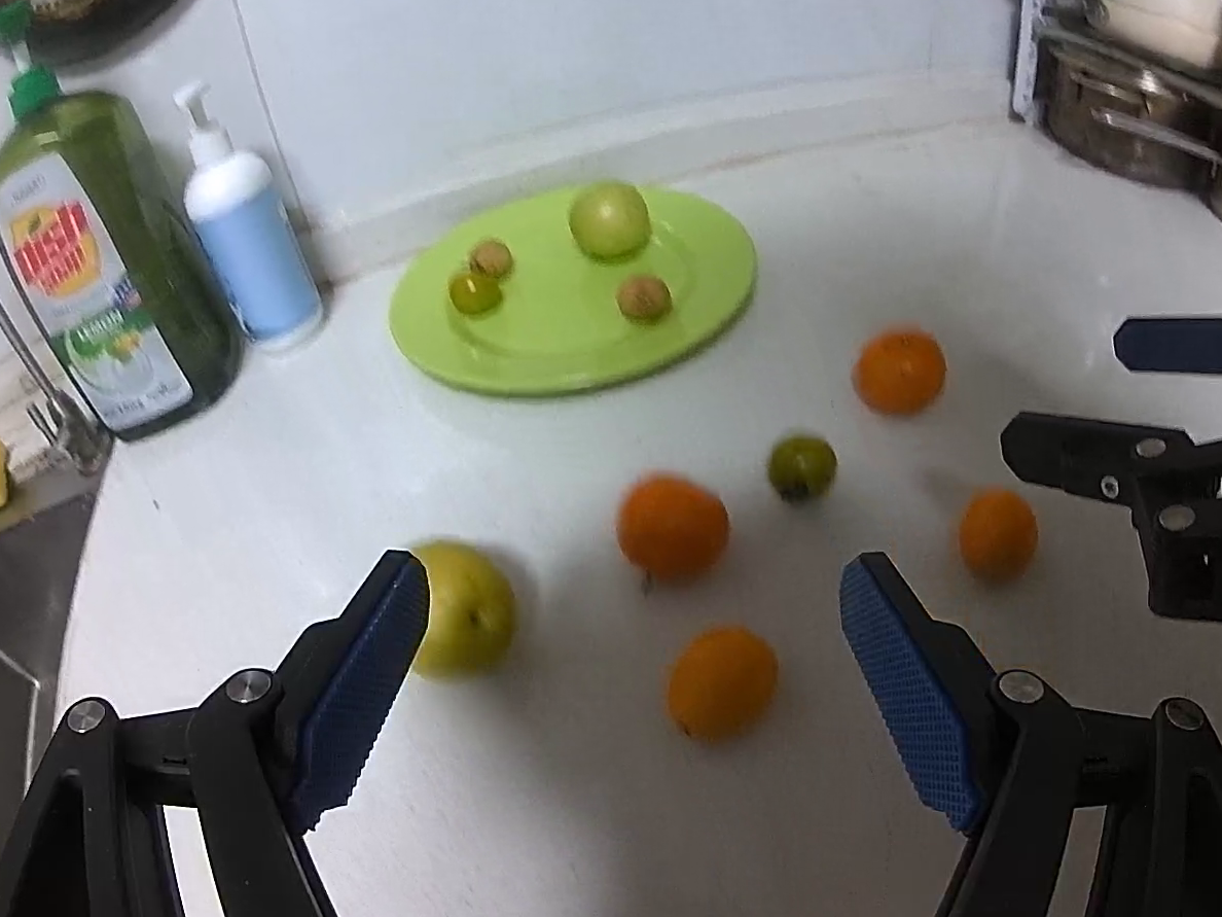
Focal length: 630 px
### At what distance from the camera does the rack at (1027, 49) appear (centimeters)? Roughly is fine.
Around 50 cm

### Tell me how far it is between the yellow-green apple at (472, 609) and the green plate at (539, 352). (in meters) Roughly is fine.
Around 0.17 m

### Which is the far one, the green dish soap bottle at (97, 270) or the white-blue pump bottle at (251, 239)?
The white-blue pump bottle

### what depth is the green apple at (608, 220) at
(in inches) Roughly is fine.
Around 15 in

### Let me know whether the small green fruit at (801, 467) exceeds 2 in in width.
Nope

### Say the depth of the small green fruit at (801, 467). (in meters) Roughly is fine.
Around 0.23 m

